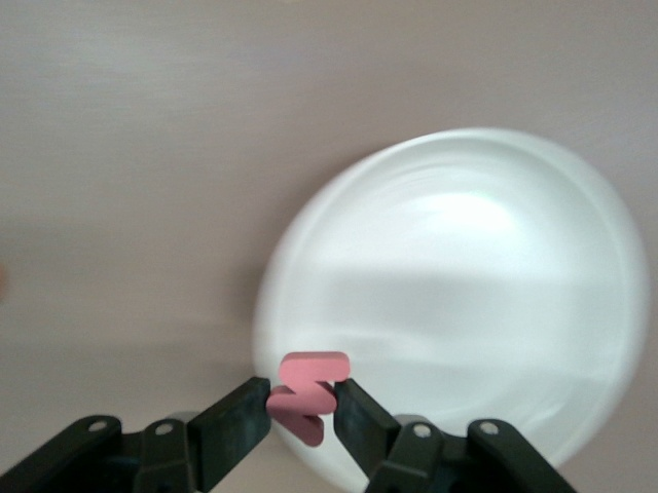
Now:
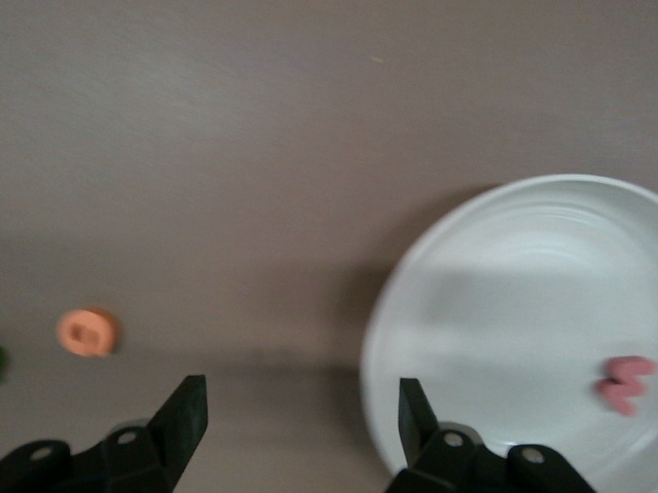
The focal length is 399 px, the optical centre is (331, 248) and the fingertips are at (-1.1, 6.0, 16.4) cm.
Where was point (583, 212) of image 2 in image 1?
[481, 172]
